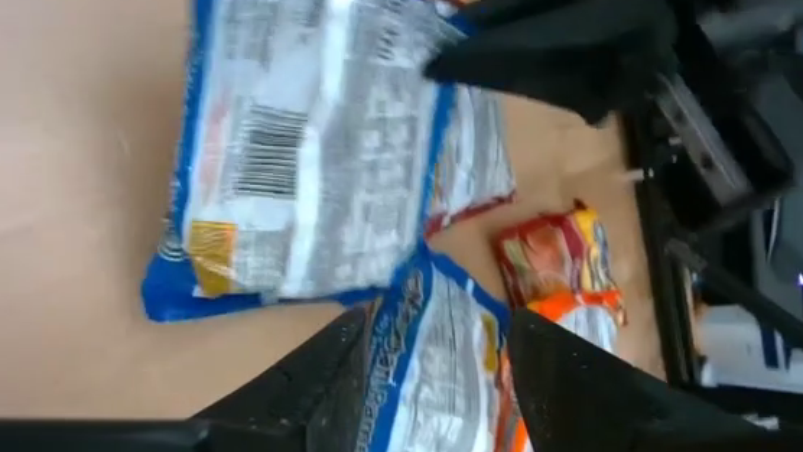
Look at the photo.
Where does the blue packet at (x=438, y=319) sit laterally compared with the fingertips? (in mm) Tell me briefly. It's 14 mm right.
How far in the gripper's pointing direction does the blue packet at (x=438, y=319) lie beyond the fingertips? (in mm) Tell me briefly. The blue packet at (x=438, y=319) is 128 mm ahead.
